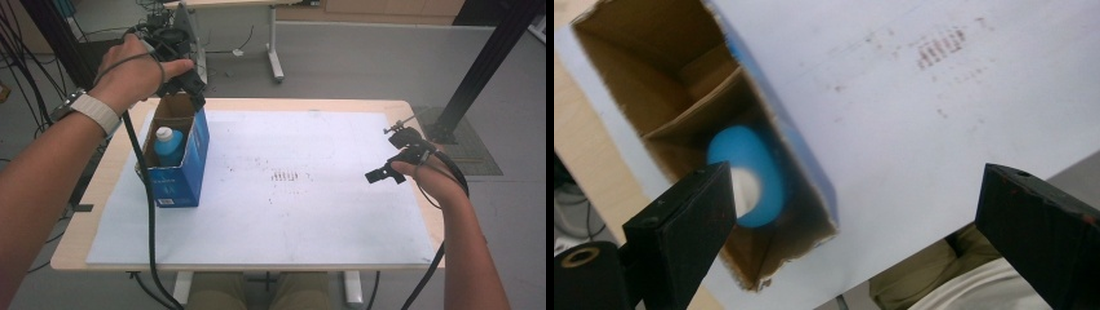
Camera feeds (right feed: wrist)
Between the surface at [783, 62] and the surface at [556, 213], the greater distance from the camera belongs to the surface at [556, 213].
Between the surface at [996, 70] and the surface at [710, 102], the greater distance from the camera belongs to the surface at [996, 70].
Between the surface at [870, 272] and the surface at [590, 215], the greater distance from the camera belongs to the surface at [590, 215].
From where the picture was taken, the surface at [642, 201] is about 15.9 inches away.
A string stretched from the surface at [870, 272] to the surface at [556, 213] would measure 48.9 inches.
